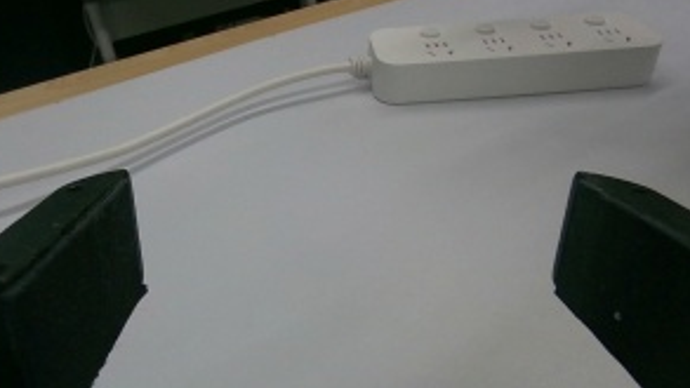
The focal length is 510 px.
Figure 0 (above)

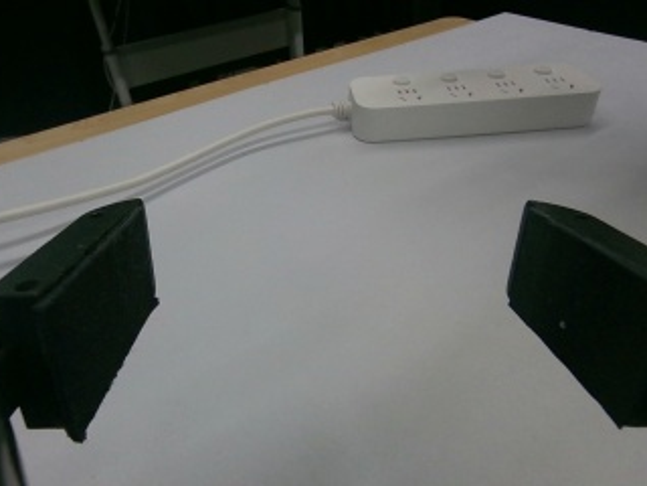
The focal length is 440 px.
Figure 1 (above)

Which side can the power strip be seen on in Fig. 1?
right
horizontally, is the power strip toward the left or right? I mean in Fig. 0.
right
